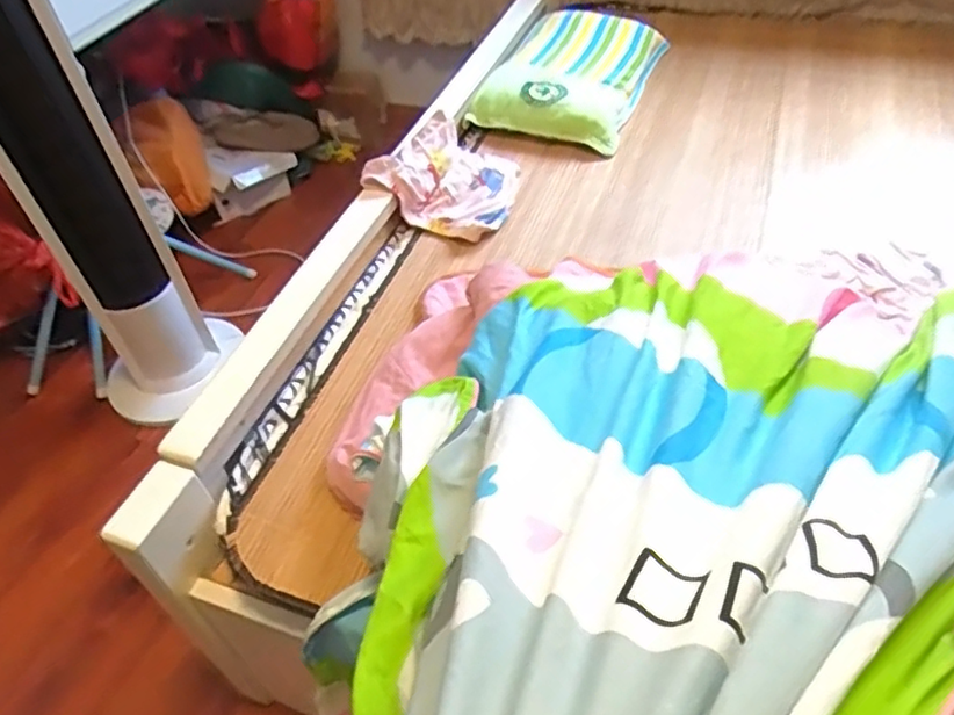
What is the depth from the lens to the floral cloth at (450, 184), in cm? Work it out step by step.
Edge pixels: (381, 155), (491, 232)
Real size parallel to the image plane ≈ 21.0 cm
Size in the image = √((491 − 381)² + (232 − 155)²) = 134 px
Focal length ≈ 720 px
Depth = focal length × real size / size in the image = 720 × 21.0 / 134 = 112.8 cm
